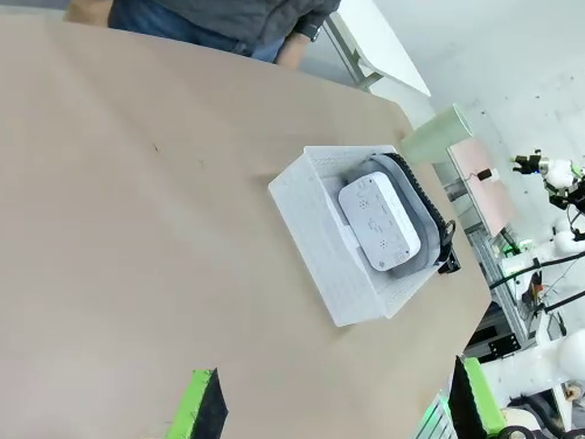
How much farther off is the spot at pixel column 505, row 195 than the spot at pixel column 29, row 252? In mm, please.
2236 millimeters

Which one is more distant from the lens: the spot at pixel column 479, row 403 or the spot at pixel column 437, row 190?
the spot at pixel column 437, row 190

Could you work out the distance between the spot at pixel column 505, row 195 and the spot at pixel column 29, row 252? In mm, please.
2736 millimeters

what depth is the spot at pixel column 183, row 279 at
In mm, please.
366 millimeters

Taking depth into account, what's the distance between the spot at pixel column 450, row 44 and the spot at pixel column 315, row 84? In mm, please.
2369 millimeters

